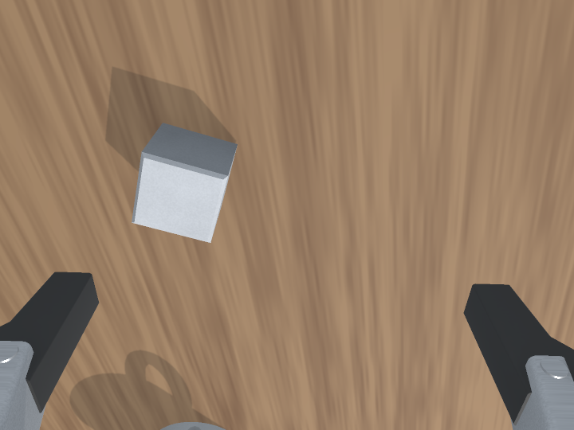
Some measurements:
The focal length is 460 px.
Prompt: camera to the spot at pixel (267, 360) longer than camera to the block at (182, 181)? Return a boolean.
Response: true

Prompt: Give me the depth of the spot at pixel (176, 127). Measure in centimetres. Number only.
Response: 18.9

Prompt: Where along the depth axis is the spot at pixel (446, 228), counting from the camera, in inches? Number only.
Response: 8.4

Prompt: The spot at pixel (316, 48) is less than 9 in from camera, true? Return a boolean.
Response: true

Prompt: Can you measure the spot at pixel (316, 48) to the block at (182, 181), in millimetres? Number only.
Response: 71

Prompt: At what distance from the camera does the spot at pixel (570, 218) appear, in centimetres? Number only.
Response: 21.0

